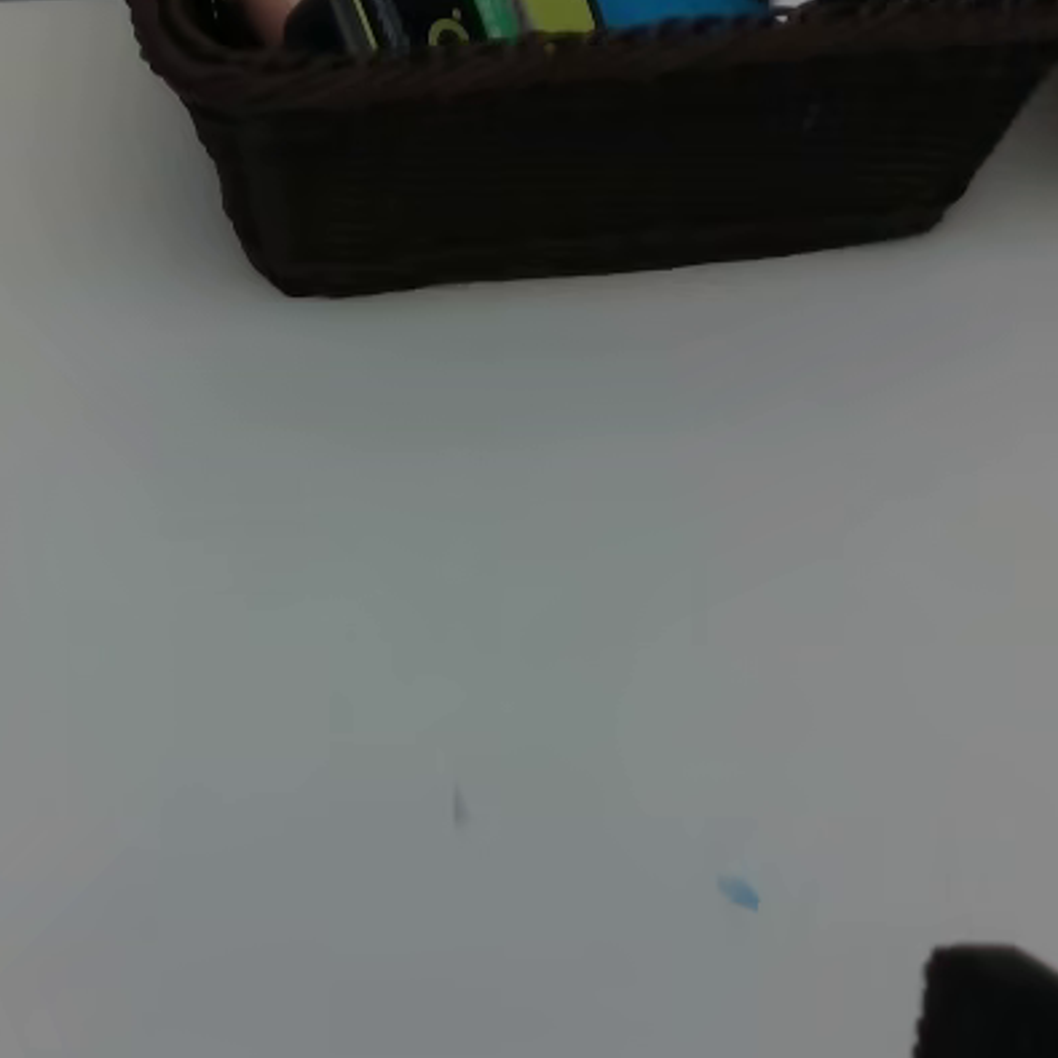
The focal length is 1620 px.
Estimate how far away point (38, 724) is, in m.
0.443
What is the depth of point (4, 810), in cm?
42.6
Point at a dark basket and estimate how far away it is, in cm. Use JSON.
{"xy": [678, 145], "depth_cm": 50.3}
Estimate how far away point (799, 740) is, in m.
0.439
